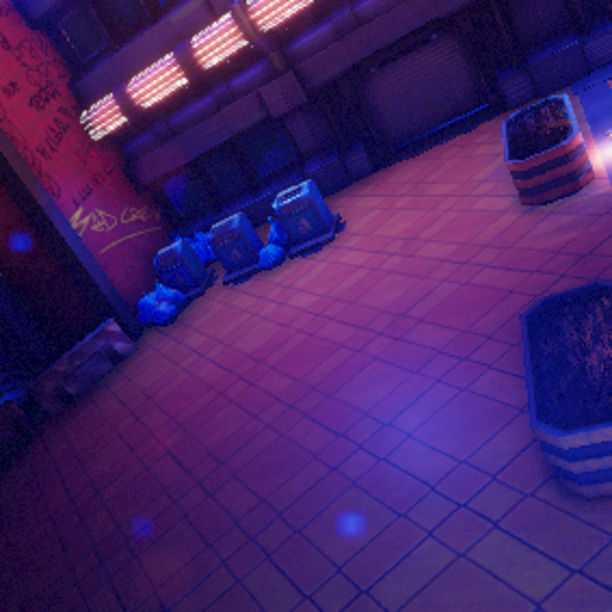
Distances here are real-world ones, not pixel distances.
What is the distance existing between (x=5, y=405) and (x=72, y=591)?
20.7 feet

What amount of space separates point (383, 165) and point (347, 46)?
111 inches

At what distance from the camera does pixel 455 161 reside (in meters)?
15.2

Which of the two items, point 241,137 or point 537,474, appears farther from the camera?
point 241,137

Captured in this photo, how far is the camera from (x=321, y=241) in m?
14.9

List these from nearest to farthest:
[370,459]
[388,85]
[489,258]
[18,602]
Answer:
[370,459], [18,602], [489,258], [388,85]

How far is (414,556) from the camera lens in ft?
22.9

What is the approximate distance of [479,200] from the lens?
43.1 feet

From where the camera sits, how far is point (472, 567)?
6.61 meters

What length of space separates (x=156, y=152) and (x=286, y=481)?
11281mm

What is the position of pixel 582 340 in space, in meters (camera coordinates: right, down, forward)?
(2.52, 0.37, 7.26)

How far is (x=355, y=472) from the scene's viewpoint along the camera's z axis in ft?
27.7

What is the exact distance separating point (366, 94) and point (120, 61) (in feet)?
19.1

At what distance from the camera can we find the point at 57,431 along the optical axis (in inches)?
539

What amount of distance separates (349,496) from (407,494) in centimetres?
71

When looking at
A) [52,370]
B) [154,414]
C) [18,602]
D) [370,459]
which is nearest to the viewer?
[370,459]

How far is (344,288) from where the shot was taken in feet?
41.9

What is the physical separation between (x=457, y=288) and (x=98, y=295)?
8.12m

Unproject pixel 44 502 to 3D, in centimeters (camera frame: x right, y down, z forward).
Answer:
(-463, 350, 1138)

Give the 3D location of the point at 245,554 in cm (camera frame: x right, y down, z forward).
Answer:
(-74, 296, 803)

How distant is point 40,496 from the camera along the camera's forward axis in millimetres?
11653

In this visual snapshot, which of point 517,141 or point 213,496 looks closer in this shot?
point 213,496

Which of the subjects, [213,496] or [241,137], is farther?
[241,137]
